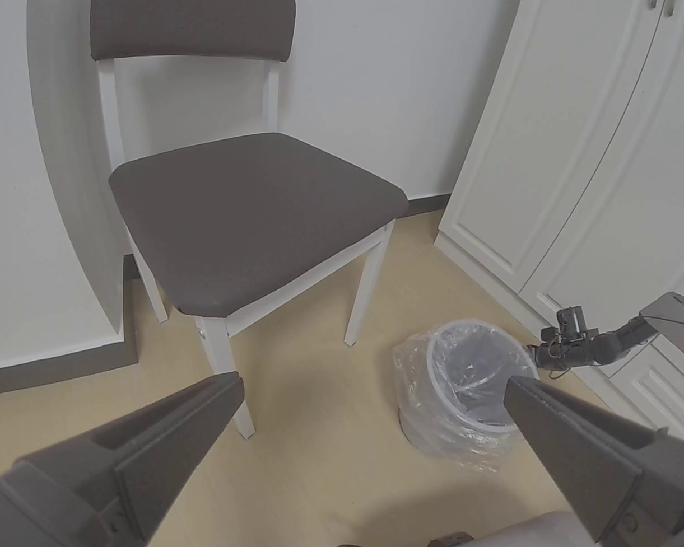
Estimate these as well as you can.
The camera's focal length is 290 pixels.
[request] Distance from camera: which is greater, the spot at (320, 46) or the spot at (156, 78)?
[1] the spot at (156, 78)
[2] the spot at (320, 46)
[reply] [2]
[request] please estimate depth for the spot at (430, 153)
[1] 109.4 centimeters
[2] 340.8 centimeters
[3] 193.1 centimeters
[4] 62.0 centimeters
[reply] [1]
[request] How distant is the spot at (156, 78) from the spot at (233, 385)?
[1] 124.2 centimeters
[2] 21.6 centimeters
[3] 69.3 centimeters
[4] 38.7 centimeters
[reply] [3]
